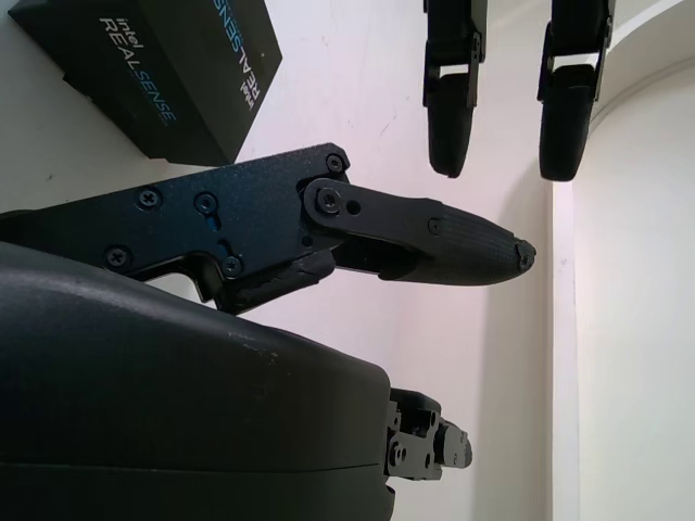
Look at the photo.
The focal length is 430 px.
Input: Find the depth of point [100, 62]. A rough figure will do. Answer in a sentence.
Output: In this image, the depth of point [100, 62] is roughly 19 cm.
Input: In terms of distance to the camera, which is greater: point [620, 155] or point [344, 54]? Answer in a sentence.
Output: Depth comparison of point [620, 155] and point [344, 54]: the farther is point [620, 155].
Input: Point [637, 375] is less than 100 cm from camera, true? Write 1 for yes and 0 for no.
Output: 1
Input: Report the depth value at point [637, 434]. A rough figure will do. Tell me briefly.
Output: The image puts point [637, 434] at a depth of 49 cm.
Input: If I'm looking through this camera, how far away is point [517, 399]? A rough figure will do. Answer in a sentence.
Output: From where the picture was taken, point [517, 399] is about 56 cm away.
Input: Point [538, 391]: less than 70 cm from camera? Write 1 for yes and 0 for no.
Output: 1
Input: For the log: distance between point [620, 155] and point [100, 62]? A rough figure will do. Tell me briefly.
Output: From point [620, 155] to point [100, 62] it is 70 cm.
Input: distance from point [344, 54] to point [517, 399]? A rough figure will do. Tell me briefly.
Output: Going straight from point [344, 54] to point [517, 399] covers 49 cm.
